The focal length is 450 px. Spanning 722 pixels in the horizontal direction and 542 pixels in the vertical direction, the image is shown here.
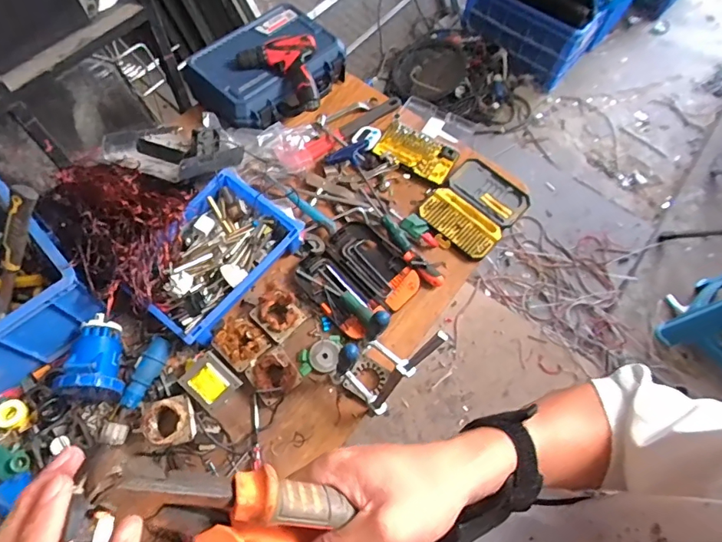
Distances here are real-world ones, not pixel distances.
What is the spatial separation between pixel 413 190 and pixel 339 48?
1.364ft

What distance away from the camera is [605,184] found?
8.199 ft

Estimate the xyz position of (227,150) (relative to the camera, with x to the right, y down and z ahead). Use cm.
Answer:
(-30.5, -27.4, 102.7)

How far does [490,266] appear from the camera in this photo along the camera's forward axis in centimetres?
193.7

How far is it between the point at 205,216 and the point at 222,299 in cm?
18.0

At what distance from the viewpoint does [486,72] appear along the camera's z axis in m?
2.421

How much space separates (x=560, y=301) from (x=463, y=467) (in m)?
1.839

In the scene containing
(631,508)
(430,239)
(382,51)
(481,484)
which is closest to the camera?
(481,484)

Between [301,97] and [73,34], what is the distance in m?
0.511

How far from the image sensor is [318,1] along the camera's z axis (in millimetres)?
2025

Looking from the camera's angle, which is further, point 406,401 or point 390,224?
point 406,401

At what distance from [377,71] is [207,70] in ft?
4.582

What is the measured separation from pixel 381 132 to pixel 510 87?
1727 millimetres

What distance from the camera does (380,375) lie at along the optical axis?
0.883m

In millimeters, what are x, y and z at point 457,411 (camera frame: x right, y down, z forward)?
(342, 498, 1593)

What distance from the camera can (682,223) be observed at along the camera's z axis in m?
2.299

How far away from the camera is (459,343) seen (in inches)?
68.05

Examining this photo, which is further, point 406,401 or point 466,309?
point 466,309

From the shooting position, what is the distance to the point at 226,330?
2.781ft

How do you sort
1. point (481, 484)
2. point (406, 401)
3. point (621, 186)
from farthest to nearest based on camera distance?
point (621, 186), point (406, 401), point (481, 484)

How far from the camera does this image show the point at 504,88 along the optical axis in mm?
2516

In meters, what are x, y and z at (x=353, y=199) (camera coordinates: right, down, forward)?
(-0.018, -0.167, 1.050)

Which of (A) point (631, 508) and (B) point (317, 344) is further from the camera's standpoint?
(B) point (317, 344)
